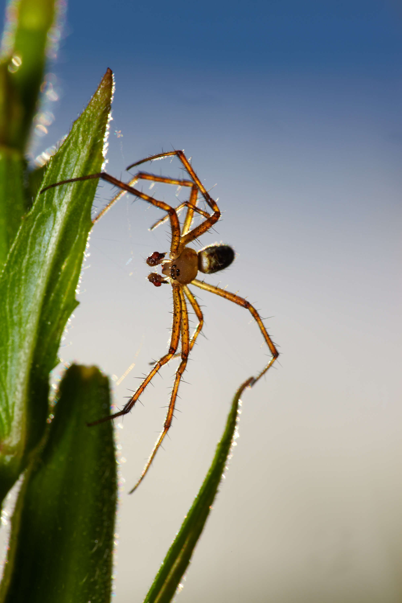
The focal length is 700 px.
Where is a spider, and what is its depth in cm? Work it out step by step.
Pixel: (178, 276)
Edges: (137, 486), (171, 151)
Apparent span = sqrt((171 - 137)^2 + (486 - 151)^2) = 337 px
Physical span ≈ 2.2 cm
Depth = focal length * physical span / apparent span = 700 * 2.2 / 337 = 4.6 cm
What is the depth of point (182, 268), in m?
0.046
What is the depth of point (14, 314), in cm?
2.3
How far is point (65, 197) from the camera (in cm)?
2.4
